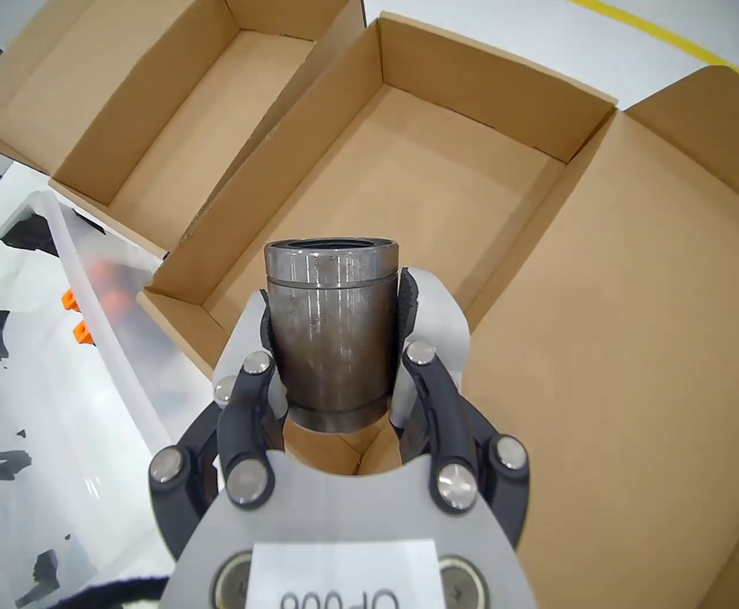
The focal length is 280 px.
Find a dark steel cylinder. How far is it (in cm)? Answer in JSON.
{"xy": [332, 334], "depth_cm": 9.4}
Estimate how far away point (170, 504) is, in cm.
6.2
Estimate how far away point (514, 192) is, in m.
0.24
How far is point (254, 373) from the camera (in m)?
0.08
